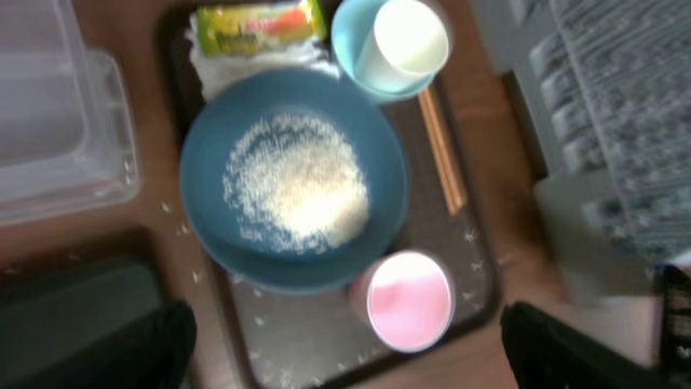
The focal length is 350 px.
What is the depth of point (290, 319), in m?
0.336
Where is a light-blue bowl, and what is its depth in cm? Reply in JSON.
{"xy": [349, 47], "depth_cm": 36.5}
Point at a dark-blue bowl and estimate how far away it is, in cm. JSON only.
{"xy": [288, 91], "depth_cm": 33.6}
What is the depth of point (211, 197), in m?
0.314
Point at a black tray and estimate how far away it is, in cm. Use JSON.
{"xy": [306, 346], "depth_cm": 33.6}
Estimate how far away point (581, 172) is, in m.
0.395
